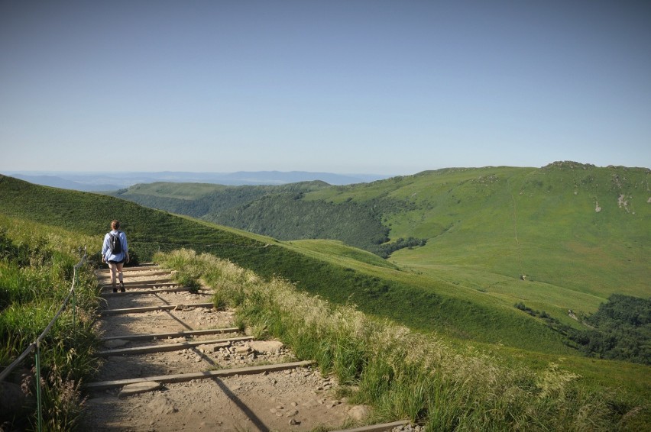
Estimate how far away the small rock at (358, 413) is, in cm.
685.5
